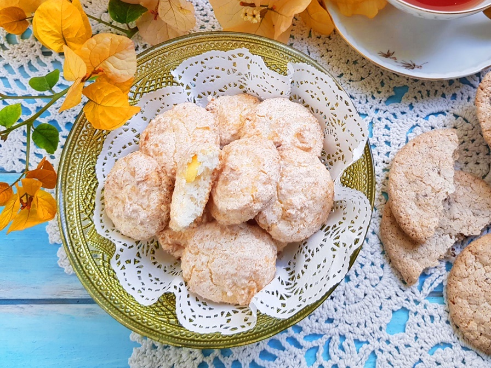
the white saucer at x=434, y=36 vs the powdered sugar cookie at x=229, y=262 farther ... the white saucer
true width of the white paper doily at x=296, y=259 ... 18.0 centimetres
depth reading for the white paper doily at x=296, y=259 ... 49.6 centimetres
the powdered sugar cookie at x=229, y=262 width, estimated ... 5.6 centimetres
the green glass plate at x=101, y=247 real width ... 19.3 centimetres
real distance the green glass plate at x=101, y=247 to the white paper doily at x=296, y=259 ... 12.3 centimetres
